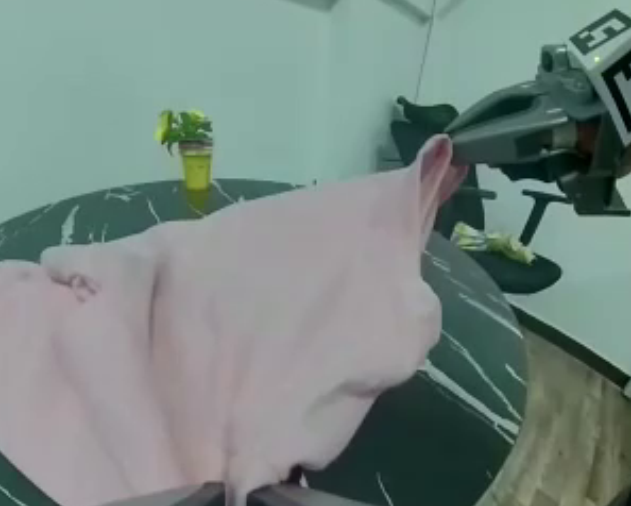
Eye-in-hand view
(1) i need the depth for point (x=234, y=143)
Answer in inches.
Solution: I'd estimate 46.7 in.
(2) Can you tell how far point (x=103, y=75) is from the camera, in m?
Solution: 0.753 m, roughly.
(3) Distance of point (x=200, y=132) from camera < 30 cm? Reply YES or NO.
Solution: NO
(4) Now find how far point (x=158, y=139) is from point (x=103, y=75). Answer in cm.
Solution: I get 43.3 cm.
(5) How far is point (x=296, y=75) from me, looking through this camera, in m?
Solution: 1.300 m.
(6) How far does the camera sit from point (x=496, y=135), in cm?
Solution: Maybe 25.7 cm.
